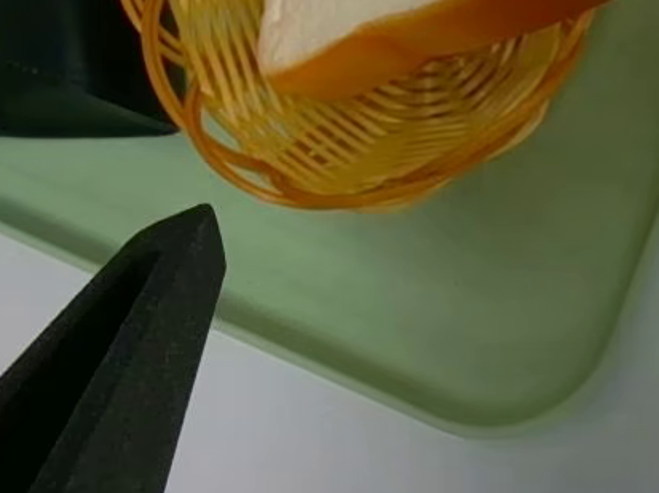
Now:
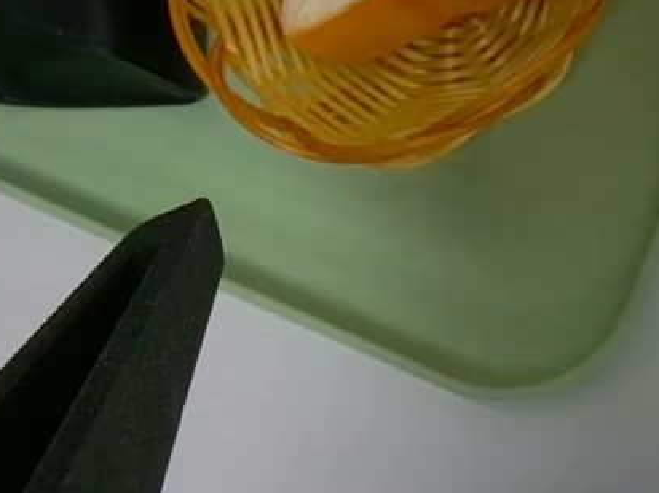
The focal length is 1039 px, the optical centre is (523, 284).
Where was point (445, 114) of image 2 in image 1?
[423, 158]
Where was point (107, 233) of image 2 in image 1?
[89, 266]
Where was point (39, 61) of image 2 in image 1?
[16, 94]
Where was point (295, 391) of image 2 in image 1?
[281, 425]
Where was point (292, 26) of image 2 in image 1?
[268, 65]
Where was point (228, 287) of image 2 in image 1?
[212, 321]
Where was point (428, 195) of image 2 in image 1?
[410, 228]
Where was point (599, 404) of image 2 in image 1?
[583, 438]
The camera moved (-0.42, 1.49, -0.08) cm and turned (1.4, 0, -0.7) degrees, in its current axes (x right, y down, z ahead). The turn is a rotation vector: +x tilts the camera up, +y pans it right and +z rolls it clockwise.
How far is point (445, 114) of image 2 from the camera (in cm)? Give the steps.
Match in image 1: (423, 158)
Lens distortion: small
Without the rotation = (423, 158) rotated by (-1.4, 0, 0.7) degrees = (425, 182)
Disparity in y = 182 - 114 = 68 px
Pixels from centre = 182 - 284 = -102 px
Depth = (focal length × move down - pixels from centre × move ahead) / disparity = (1039 × 1.49 - (-102) × (-0.08)) / 68 = (1548.11 - 8.16) / 68 = 1539.95 / 68 = 22.6 cm
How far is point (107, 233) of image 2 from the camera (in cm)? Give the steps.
Match in image 1: (89, 266)
Lens distortion: small
Without the rotation = (89, 266) rotated by (-1.4, 0, 0.7) degrees = (89, 286)
Disparity in y = 286 - 233 = 53 px
Pixels from centre = 286 - 284 = 2 px
Depth = (focal length × move down - pixels from centre × move ahead) / disparity = (1039 × 1.49 - 2 × (-0.08)) / 53 = (1548.11 - (-0.16)) / 53 = 1548.27 / 53 = 29.2 cm
